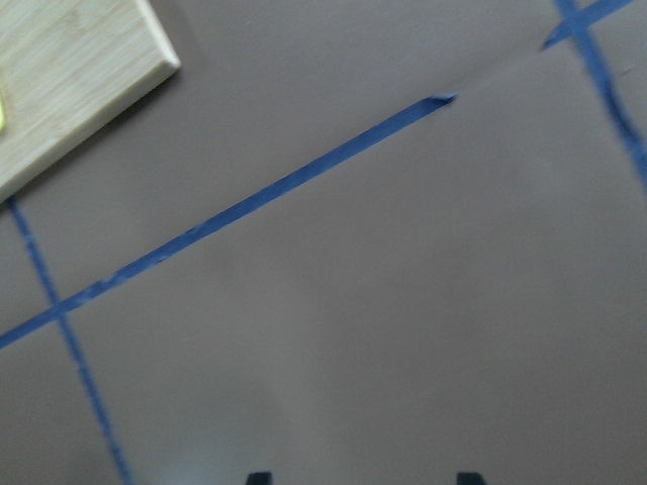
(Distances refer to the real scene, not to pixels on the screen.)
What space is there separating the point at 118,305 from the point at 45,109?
150 mm

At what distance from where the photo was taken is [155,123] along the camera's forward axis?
33.1cm

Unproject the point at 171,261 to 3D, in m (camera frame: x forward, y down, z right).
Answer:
(0.334, 0.014, -0.109)

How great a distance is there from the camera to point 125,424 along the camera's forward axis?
0.350m

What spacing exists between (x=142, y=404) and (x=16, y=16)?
29.9 centimetres

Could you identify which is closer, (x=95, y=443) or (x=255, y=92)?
(x=255, y=92)

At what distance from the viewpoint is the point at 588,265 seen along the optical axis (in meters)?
0.269

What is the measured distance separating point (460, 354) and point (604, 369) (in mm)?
80

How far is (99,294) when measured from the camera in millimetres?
350

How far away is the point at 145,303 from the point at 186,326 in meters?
0.037

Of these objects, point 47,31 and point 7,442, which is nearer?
point 47,31

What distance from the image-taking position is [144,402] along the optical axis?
0.345m

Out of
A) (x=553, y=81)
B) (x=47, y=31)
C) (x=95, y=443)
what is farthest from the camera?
(x=95, y=443)

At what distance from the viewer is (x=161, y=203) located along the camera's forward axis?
0.333 m

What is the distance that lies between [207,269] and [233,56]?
5.76 inches

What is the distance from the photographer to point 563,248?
272 mm

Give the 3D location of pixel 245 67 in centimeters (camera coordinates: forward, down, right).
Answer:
(31.3, -11.7, -5.3)

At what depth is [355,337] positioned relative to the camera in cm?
30.5

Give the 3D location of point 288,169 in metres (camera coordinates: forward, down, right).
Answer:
(0.310, -0.048, -0.024)

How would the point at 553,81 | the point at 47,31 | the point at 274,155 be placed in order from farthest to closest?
1. the point at 47,31
2. the point at 274,155
3. the point at 553,81

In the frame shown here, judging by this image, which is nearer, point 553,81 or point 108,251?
point 553,81

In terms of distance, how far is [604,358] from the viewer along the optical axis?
0.885 feet

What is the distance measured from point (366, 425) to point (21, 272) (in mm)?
288
